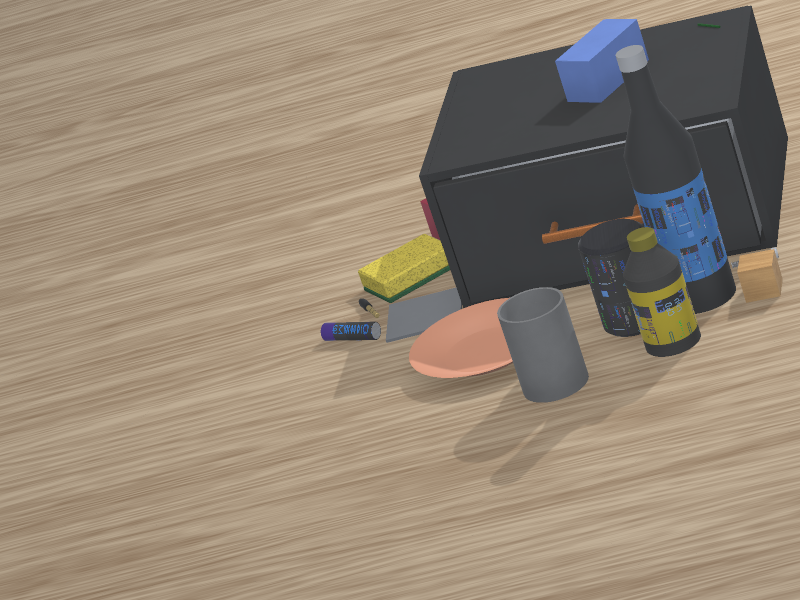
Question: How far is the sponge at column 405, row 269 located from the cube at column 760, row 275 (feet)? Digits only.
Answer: 1.6

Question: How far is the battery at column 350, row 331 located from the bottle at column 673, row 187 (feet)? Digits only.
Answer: 1.5

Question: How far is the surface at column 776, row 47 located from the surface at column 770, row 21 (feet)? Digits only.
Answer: 0.3

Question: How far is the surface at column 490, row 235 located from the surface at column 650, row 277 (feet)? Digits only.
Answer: 0.9

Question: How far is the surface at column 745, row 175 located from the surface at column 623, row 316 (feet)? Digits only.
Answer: 0.8

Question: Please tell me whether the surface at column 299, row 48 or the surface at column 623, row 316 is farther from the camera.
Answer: surface at column 299, row 48

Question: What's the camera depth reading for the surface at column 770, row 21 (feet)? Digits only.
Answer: 13.0

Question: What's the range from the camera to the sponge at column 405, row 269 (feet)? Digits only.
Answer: 11.7

